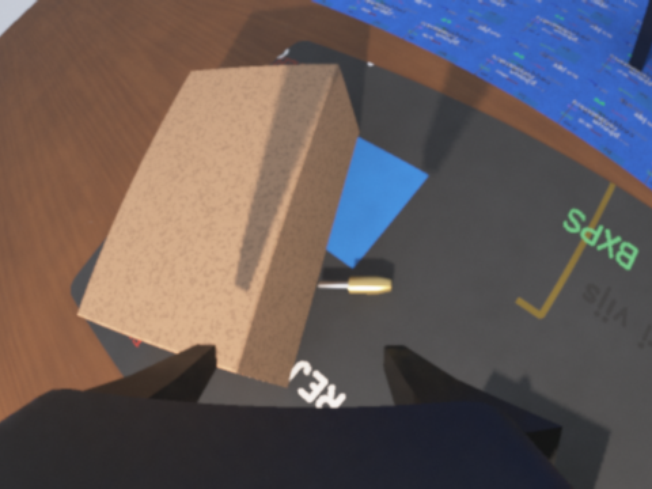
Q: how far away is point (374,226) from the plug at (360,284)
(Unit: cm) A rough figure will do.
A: around 4 cm
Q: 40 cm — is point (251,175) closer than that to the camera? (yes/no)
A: yes
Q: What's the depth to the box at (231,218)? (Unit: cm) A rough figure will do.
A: around 19 cm
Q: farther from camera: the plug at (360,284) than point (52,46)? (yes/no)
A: no
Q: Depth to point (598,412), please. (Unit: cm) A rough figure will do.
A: around 17 cm
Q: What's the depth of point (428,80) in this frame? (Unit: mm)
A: around 283 mm
